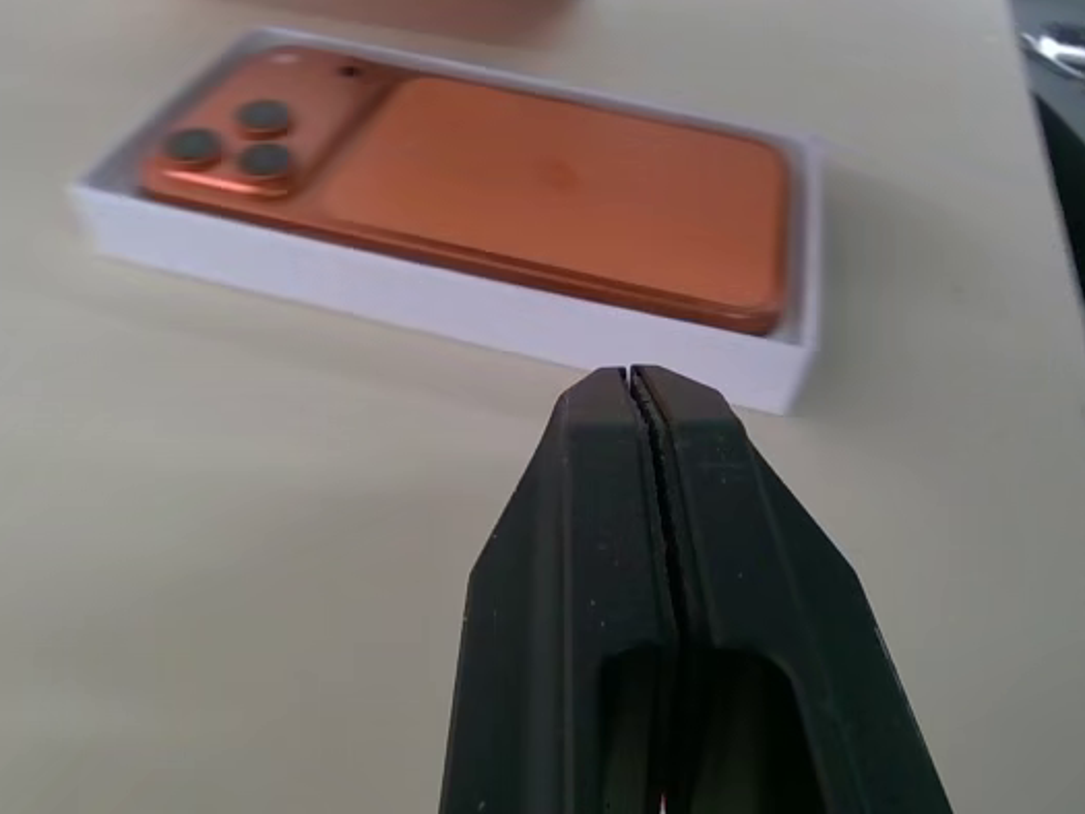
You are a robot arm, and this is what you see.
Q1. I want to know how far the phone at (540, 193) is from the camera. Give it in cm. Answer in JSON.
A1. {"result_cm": 19.3}

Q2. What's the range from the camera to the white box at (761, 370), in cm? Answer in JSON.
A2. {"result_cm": 17.4}

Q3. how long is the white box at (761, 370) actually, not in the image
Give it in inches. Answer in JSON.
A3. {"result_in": 6.7}

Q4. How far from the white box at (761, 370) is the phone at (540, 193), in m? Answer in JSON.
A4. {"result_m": 0.065}

